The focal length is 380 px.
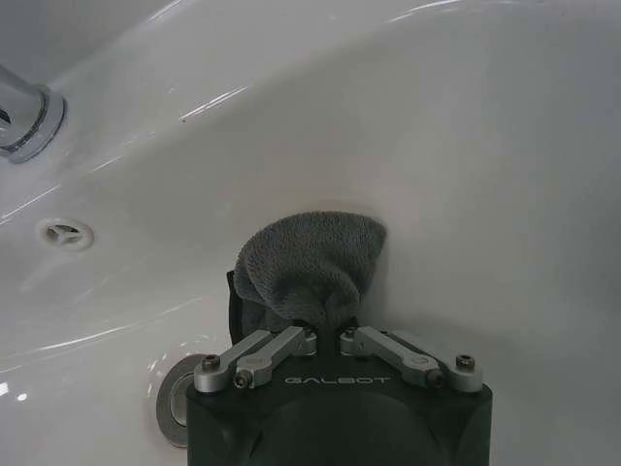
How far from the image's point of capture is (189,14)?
0.626ft

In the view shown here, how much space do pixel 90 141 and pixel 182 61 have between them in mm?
62

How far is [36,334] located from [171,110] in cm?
21.8

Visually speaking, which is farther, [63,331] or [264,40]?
[63,331]

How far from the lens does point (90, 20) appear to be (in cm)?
21.1

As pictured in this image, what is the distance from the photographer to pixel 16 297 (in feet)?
0.828

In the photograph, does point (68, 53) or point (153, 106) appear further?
point (68, 53)

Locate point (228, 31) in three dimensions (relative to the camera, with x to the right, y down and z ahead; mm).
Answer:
(-36, -95, 175)

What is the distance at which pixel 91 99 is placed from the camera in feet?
0.653

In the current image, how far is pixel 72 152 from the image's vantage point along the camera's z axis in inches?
7.54

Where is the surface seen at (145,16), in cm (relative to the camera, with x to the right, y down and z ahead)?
(-8.9, -12.1, 20.6)

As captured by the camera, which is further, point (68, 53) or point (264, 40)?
point (68, 53)

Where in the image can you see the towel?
[306, 263]

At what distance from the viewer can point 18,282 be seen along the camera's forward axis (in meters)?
0.242

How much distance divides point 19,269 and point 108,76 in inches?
5.24

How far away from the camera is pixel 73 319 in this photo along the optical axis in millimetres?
275

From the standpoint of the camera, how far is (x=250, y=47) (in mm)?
167

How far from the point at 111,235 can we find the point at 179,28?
0.125 metres
